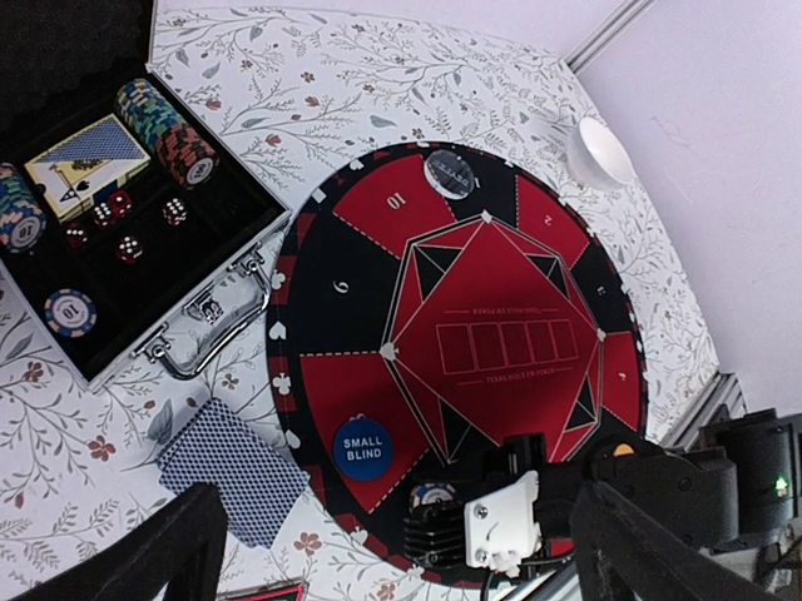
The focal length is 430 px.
Input: If this picture were rotated 180 degrees, would the chip at column 70, row 313 end up to the left or right of the blue button at column 364, row 445?
Output: right
Input: In an unmirrored copy of the camera image, which side of the blue button at column 364, row 445 would the chip at column 70, row 313 appear on: right or left?
Output: left
Input: Pushing the black case at column 70, row 53 rightward: does that bring it nearer the image centre?
Output: yes
